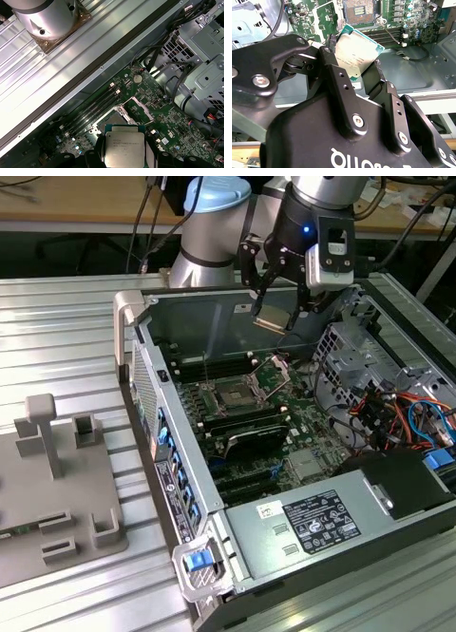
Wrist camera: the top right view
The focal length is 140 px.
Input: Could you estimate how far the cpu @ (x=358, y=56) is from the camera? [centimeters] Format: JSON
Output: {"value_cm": 15}
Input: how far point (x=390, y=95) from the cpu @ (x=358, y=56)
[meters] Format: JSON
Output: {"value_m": 0.06}
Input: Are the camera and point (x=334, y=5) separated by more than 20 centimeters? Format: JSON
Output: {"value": true}
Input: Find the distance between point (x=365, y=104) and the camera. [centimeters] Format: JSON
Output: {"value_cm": 9}
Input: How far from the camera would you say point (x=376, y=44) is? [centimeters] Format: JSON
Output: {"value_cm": 15}
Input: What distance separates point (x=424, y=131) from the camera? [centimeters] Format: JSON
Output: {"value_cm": 10}
